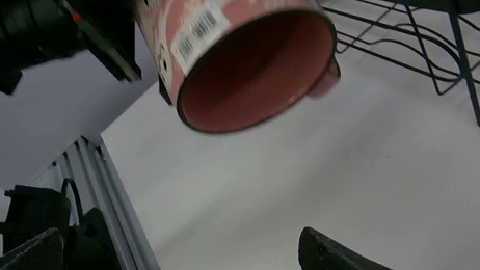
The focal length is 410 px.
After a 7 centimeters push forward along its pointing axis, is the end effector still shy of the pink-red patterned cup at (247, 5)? yes
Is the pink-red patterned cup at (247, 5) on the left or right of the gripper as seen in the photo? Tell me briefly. Right.
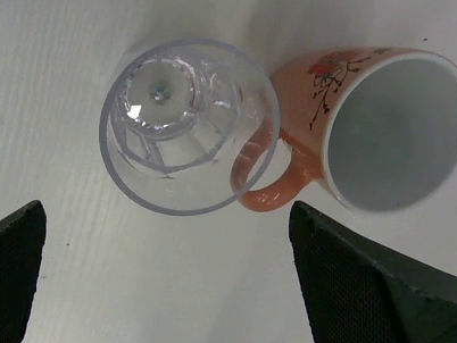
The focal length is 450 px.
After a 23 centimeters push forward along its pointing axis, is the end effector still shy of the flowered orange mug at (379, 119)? no
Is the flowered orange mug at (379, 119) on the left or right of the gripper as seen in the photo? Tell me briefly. Right.
